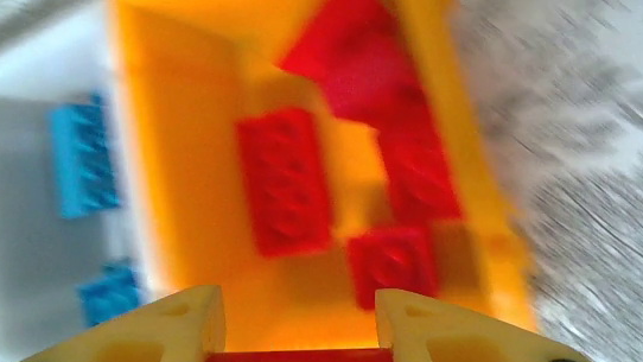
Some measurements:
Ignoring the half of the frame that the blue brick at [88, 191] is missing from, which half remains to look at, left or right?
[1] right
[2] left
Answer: 2
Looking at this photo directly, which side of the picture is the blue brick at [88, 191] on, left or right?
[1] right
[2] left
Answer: 2
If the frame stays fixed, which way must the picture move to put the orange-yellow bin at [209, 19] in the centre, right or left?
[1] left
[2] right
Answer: 2
